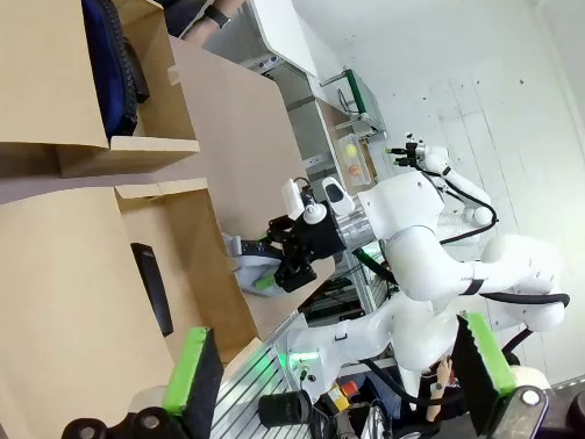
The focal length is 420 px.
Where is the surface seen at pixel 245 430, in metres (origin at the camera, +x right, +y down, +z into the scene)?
(-0.104, 0.448, 0.818)

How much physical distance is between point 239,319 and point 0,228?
1.220 feet

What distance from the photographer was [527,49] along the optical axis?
289.2cm

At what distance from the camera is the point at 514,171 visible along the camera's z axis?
307.4 centimetres

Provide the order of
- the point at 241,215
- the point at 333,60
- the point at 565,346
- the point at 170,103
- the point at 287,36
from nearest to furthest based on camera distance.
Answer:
the point at 170,103
the point at 241,215
the point at 287,36
the point at 333,60
the point at 565,346

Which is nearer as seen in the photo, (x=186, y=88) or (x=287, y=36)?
(x=186, y=88)

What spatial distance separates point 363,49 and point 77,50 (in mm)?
3320

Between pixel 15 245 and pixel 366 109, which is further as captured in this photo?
pixel 366 109

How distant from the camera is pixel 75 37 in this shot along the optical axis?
0.37m

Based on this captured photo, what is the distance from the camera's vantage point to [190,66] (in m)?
0.77

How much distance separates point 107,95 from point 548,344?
12.698 ft

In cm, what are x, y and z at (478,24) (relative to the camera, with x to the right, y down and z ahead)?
(151.4, -161.8, 298.3)

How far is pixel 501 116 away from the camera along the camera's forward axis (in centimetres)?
305.8

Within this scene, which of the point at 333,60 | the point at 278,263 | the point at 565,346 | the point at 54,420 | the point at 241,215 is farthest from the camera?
the point at 565,346

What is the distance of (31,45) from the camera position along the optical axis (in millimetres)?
306

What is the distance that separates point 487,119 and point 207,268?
315.5 cm

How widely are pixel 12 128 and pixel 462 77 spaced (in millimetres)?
3437

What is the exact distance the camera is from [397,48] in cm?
324.1

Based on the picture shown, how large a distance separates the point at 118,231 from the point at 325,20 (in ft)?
10.01

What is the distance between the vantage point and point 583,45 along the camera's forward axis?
2295 millimetres

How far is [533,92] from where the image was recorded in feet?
9.65

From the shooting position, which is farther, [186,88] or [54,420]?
[186,88]

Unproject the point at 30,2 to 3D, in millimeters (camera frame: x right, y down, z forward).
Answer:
(-252, -205, 309)
